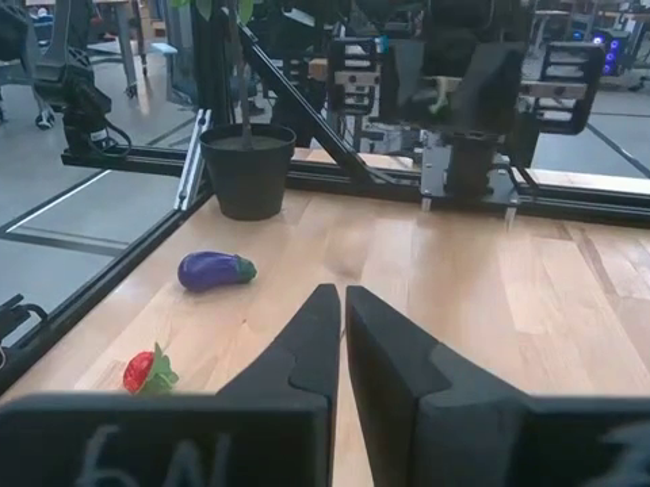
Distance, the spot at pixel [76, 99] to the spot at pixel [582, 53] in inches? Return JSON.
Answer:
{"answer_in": 25.8}
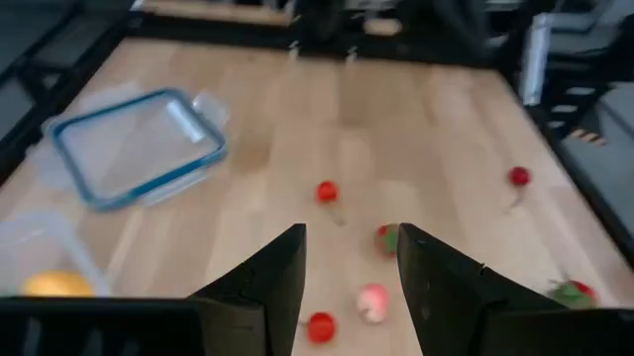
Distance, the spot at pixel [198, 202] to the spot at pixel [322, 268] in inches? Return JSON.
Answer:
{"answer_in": 6.3}
